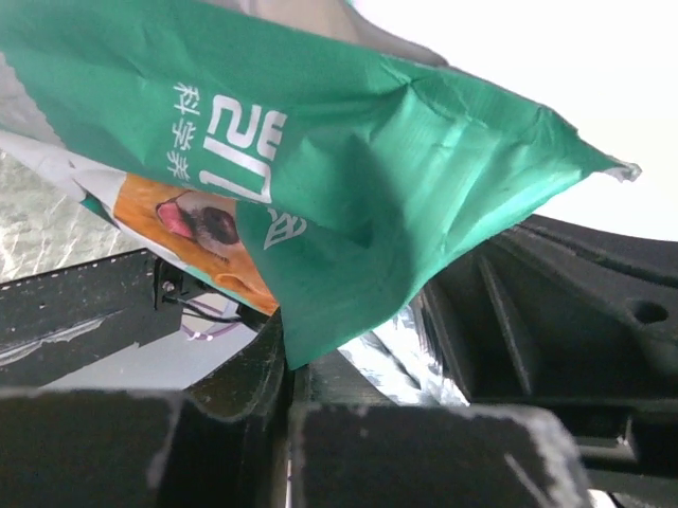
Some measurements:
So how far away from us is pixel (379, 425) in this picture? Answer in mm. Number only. 33
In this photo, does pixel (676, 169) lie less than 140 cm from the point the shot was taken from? yes
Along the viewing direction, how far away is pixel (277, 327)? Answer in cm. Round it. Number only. 12
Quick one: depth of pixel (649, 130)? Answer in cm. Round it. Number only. 60
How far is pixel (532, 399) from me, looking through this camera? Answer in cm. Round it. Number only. 15
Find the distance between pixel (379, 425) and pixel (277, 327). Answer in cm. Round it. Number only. 8
